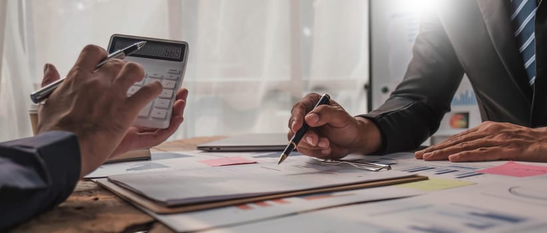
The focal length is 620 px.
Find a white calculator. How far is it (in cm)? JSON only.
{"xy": [155, 70], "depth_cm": 86.5}
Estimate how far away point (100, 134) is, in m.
0.647
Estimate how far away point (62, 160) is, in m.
0.588
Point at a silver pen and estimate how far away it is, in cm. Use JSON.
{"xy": [53, 85], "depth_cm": 69.5}
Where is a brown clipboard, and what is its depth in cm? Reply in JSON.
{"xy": [231, 202], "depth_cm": 57.5}
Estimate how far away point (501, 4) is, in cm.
114.5
